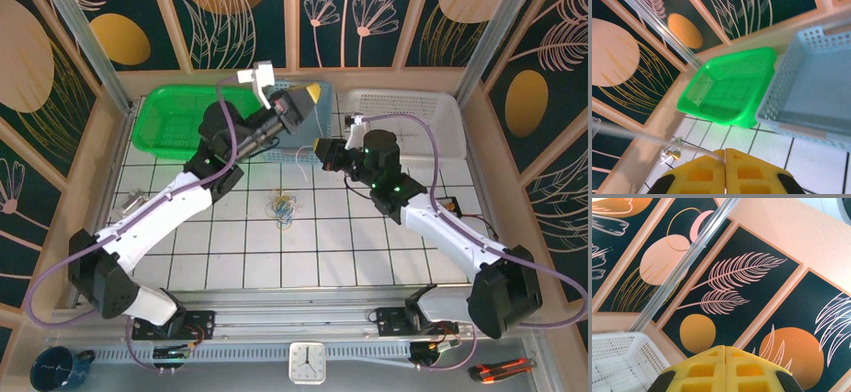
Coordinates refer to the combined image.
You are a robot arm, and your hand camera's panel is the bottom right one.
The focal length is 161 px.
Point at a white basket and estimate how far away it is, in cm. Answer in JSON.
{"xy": [616, 359], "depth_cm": 59.2}
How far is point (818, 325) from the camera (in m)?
0.580
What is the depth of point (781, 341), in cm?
61.4
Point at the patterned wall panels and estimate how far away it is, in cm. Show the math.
Location: (725, 299)
Opposite edges: (683, 352), (769, 245)
Span in pixels = √((769 - 683)² + (352 - 245)²) = 137 px
Real span ≈ 60.6 cm
Distance = focal length · real span / span in pixels = 161 · 60.6 / 137 = 71.2 cm
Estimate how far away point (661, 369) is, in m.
0.610
